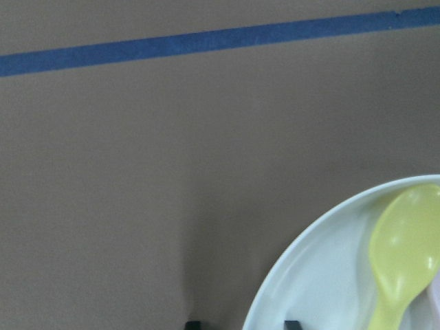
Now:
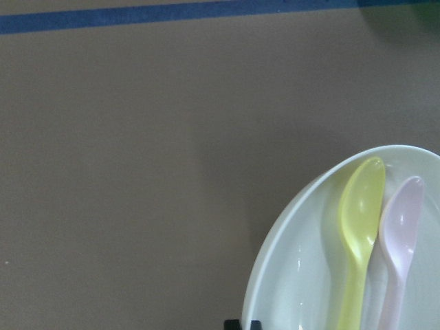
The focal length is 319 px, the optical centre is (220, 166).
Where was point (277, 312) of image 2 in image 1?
out of view
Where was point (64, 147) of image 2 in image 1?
[127, 196]
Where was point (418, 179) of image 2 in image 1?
out of view
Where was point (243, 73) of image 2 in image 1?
[343, 107]
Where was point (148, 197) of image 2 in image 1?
[221, 259]
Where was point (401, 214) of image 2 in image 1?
out of view
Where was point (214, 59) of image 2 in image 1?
[306, 90]
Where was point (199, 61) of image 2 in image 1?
[288, 93]
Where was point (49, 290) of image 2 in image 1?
out of view
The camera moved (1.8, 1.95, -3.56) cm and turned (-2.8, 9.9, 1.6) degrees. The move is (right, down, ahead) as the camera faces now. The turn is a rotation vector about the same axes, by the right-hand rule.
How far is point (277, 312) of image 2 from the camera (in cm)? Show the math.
Same point in image 1: out of view, so can't triangulate
Depth ~ 16.7 cm
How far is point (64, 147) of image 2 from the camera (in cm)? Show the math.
Same point in image 1: (127, 196)
Lens distortion: small
Without the rotation = (127, 196) rotated by (2.8, -9.9, -1.6) degrees = (65, 185)
Disparity in y = 185 - 147 = 38 px
Pixels from centre = 185 - 166 = 19 px
Depth = (focal length * move down - pixels from centre * move ahead) / disparity = (319 * 1.95 - 19 * (-3.56)) / 38 = (622.05 - (-67.64)) / 38 = 689.69 / 38 = 18.1 cm
